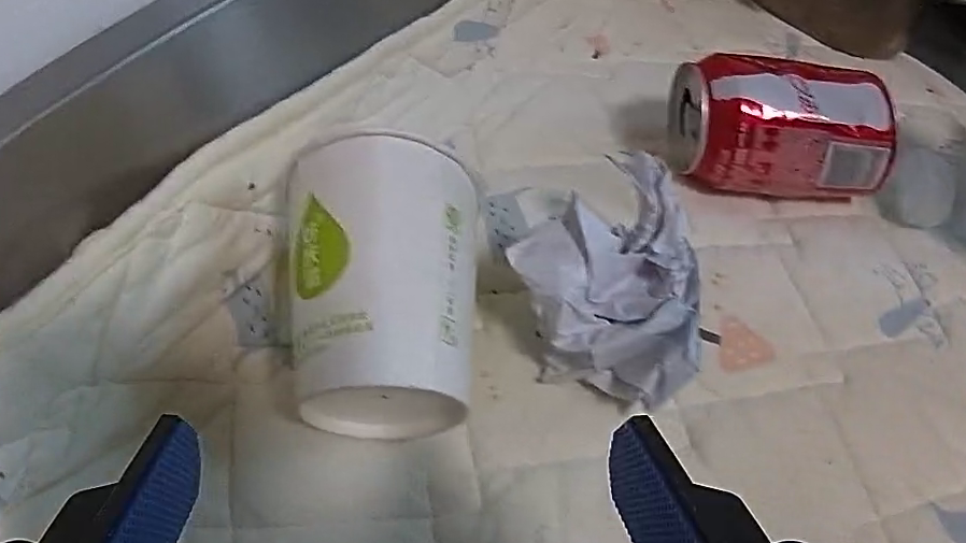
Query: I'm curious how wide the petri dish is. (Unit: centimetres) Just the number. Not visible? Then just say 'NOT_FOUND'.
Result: NOT_FOUND
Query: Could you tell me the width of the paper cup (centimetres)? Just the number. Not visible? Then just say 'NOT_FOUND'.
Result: 5.6
